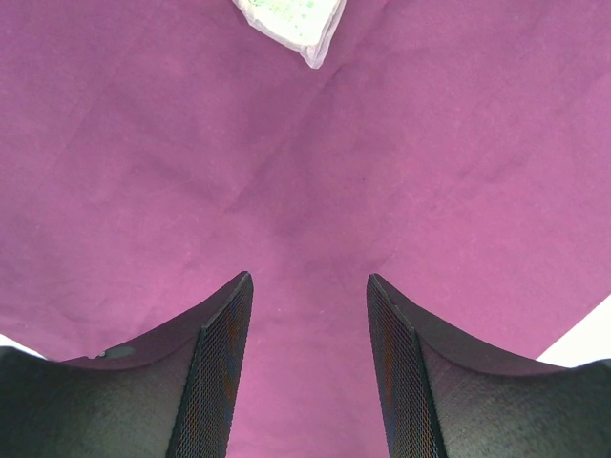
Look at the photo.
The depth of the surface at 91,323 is 0.293 m.
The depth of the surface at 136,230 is 0.273 m.
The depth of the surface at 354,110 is 0.260 m.
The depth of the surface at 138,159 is 0.258 m.
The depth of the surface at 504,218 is 0.295 m.
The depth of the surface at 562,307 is 0.327 m.
